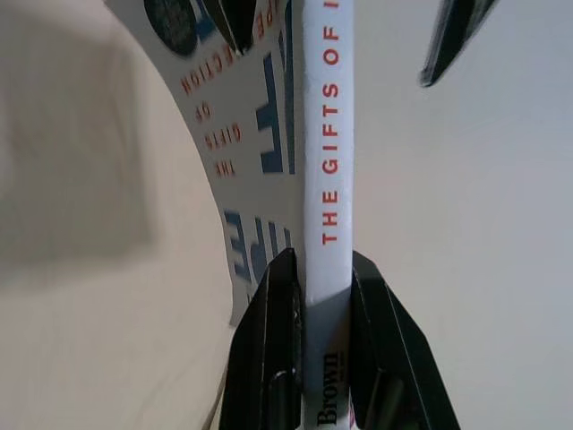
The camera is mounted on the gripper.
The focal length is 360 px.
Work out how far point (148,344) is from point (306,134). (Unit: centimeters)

36.6cm.

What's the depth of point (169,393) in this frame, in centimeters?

39.3cm.

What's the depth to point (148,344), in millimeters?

372mm.

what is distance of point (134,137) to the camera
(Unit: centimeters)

37.5cm.

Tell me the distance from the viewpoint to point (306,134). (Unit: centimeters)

7.3cm.

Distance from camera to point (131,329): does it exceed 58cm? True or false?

False.

